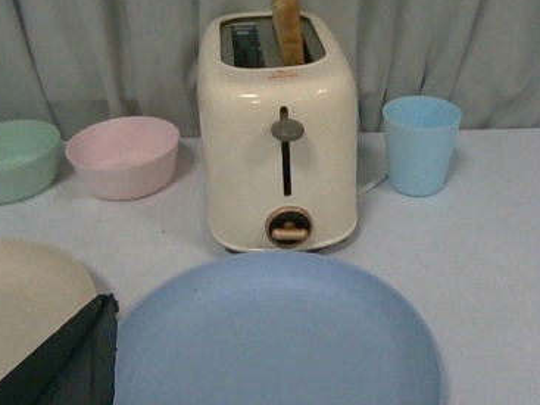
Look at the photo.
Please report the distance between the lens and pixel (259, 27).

About 0.559 metres from the camera.

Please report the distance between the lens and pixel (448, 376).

About 0.403 metres from the camera.

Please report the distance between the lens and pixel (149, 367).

About 0.410 metres from the camera.

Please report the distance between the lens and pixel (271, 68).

About 0.454 metres from the camera.

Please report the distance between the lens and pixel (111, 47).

About 0.619 metres from the camera.

